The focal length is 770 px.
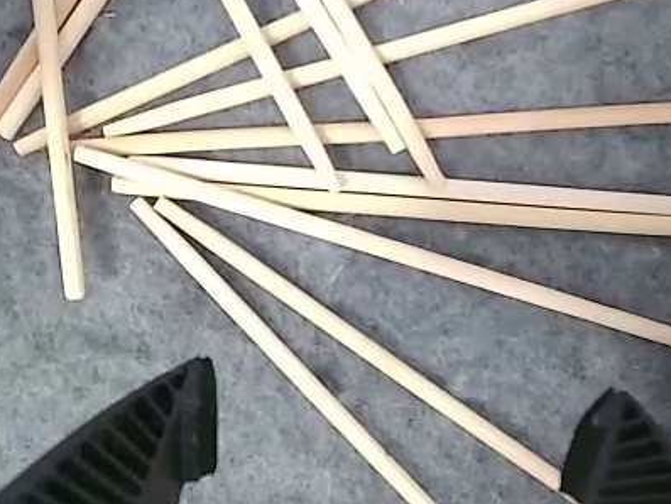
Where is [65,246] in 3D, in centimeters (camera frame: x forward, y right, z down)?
(19.9, -7.2, -0.2)

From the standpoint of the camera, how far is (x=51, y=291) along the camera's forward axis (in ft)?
0.689

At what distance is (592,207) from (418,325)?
57mm

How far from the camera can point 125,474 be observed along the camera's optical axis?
10.2cm

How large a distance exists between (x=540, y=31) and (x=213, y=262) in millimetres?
111

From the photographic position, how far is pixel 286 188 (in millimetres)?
212

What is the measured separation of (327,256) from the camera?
216mm

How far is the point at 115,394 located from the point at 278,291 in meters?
0.055

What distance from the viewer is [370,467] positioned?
0.724ft

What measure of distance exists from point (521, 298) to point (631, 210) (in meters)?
0.038

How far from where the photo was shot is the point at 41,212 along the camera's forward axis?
20.9 centimetres

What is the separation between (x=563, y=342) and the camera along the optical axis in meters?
0.224

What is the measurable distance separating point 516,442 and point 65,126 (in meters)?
0.152

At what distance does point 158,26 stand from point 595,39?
12.1cm

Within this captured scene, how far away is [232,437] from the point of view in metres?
0.217

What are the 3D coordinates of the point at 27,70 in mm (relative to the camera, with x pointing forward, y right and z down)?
(205, -84, -50)

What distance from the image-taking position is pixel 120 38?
8.22 inches

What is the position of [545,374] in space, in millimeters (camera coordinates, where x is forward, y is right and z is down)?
(224, 58, 34)
